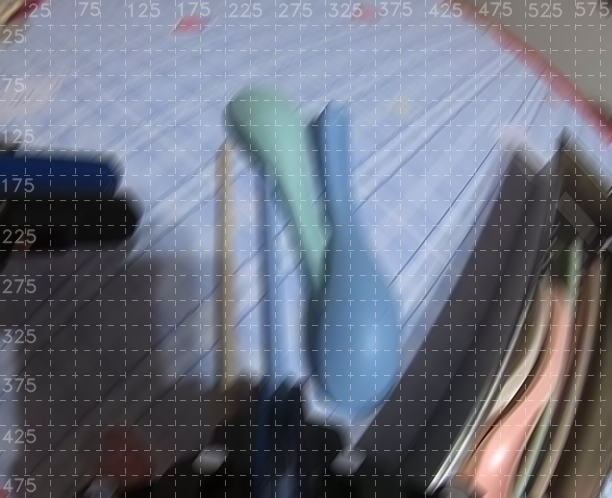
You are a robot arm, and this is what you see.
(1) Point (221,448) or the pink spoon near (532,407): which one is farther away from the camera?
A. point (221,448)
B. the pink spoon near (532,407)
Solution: B
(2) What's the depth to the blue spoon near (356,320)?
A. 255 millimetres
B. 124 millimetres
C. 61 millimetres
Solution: B
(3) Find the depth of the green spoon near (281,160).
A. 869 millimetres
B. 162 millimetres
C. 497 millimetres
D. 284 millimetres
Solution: B
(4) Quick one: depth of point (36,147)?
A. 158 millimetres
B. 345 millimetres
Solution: A
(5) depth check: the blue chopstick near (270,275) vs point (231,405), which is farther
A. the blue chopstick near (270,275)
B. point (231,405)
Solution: A
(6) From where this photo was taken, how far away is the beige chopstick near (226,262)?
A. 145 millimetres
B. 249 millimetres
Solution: A
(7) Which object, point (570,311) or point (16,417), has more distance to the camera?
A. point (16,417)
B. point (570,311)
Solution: B
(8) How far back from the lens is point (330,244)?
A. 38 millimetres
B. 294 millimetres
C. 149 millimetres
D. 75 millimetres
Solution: C
